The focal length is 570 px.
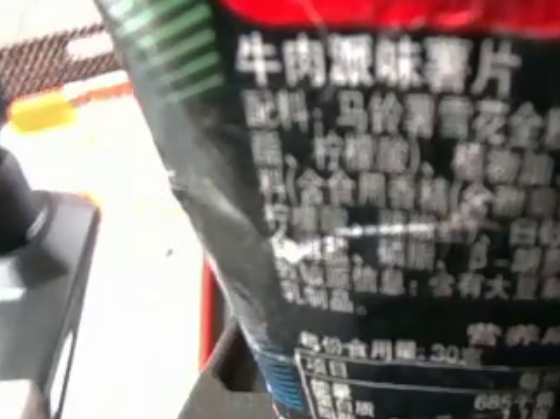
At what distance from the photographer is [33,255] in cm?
50.1

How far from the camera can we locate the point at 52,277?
0.488 meters

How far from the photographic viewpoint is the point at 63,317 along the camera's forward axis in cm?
46.0

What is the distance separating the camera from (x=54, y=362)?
432mm
